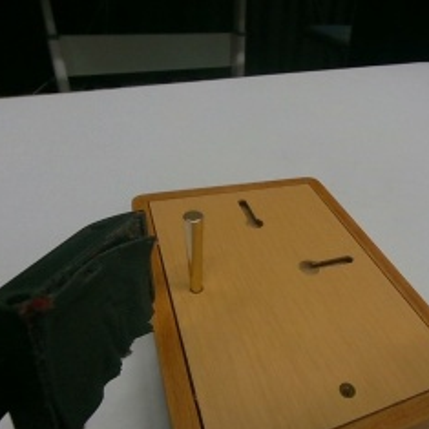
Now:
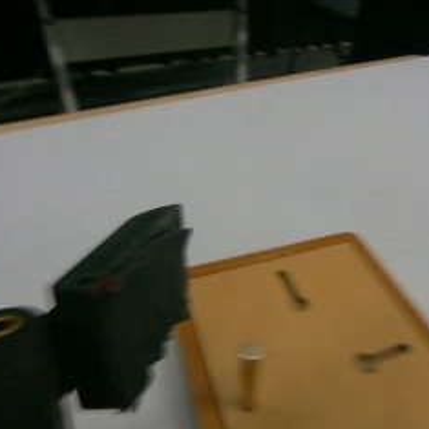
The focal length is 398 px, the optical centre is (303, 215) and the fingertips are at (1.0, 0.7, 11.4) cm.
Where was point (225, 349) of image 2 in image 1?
[180, 250]
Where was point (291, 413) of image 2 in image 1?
[235, 297]
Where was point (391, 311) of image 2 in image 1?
[342, 233]
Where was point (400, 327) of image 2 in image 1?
[349, 245]
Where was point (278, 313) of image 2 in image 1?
[234, 228]
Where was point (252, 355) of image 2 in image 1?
[194, 220]
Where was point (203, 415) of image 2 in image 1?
[158, 294]
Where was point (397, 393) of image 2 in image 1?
[337, 289]
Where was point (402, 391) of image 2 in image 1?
[343, 288]
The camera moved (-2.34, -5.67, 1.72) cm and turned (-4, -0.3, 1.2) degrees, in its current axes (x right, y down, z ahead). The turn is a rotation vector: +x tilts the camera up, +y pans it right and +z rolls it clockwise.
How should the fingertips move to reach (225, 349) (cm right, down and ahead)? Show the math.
In image 1: (180, 250)
Lens distortion: small
Without the rotation = (180, 250) rotated by (4, 0.3, -1.2) degrees = (183, 225)
Disparity in y = 225 - 349 = -124 px
Pixels from centre = 225 - 215 = 10 px
Depth = (focal length * move down - pixels from centre * move ahead) / disparity = (398 * (-5.67) - 10 * 1.72) / (-124) = (-2256.66 - 17.2) / (-124) = -2273.86 / (-124) = 18.3 cm
Right of the camera = (x - centre x) * depth / focal length = (225 - 303) * 18.3 / 398 = -3.6 cm
Down from the camera = (y - centre y) * depth / focal length = (349 - 215) * 18.3 / 398 = 6.2 cm
From the fingertips = (right, down, depth) - fingertips = (-3.6, 6.2, 18.3) - (1.0, 0.7, 11.4) = (-4.6, 5.5, 6.9) cm
If I closed now, would that point be between the fingertips? no
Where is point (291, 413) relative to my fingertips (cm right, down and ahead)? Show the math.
In image 1: (235, 297)
Lens distortion: small
Without the rotation = (235, 297) rotated by (4, 0.3, -1.2) degrees = (239, 270)
Disparity in y = 270 - 413 = -143 px
Pixels from centre = 270 - 215 = 55 px
Depth = (focal length * move down - pixels from centre * move ahead) / disparity = (398 * (-5.67) - 55 * 1.72) / (-143) = (-2256.66 - 94.6) / (-143) = -2351.26 / (-143) = 16.4 cm
Right of the camera = (x - centre x) * depth / focal length = (291 - 303) * 16.4 / 398 = -0.5 cm
Down from the camera = (y - centre y) * depth / focal length = (413 - 215) * 16.4 / 398 = 8.2 cm
From the fingertips = (right, down, depth) - fingertips = (-0.5, 8.2, 16.4) - (1.0, 0.7, 11.4) = (-1.5, 7.5, 5.0) cm
If I closed now, would that point be between the fingertips? no
